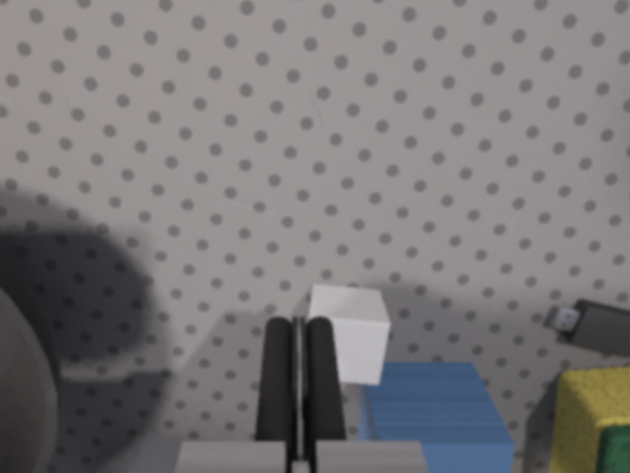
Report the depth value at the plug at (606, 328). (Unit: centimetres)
18.2 cm, roughly.
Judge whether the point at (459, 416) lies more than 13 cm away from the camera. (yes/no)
yes
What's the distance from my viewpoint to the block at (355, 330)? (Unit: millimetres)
It's about 161 mm away.
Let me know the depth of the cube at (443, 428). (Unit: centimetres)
Depth: 16.3 cm.
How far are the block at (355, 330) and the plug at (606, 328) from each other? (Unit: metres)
Approximately 0.086 m.
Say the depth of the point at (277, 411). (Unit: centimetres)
10.3 cm from the camera.
